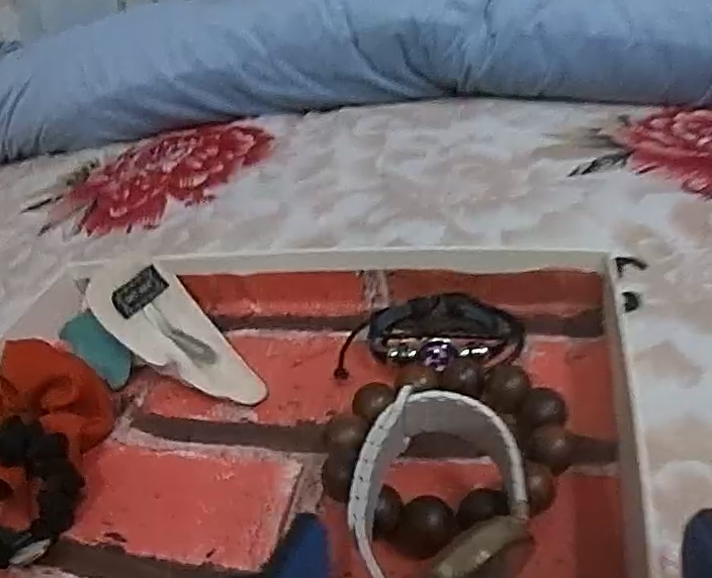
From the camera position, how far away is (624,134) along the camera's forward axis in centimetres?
51.4

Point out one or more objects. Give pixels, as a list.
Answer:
- dark cord bracelet [441,336]
- wooden bead bracelet [449,447]

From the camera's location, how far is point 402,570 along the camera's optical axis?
0.643 ft

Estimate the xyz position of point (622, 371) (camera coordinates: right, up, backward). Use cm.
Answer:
(10.4, -3.2, -22.6)

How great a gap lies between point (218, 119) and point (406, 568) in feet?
2.113

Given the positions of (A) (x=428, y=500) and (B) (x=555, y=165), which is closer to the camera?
(A) (x=428, y=500)

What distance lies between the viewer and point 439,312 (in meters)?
0.304

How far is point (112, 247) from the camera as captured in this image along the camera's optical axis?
0.487 m

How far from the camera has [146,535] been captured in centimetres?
22.9

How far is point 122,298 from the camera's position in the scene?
1.040 ft

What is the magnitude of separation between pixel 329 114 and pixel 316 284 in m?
0.400

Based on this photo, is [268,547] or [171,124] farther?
[171,124]

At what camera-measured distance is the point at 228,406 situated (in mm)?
286

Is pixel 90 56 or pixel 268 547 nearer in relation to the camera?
pixel 268 547

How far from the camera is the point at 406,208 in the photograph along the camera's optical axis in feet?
1.417

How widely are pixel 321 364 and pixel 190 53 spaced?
0.572 metres

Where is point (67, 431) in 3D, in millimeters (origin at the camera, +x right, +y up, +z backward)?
(-134, -59, -257)

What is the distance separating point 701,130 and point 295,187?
0.367 m
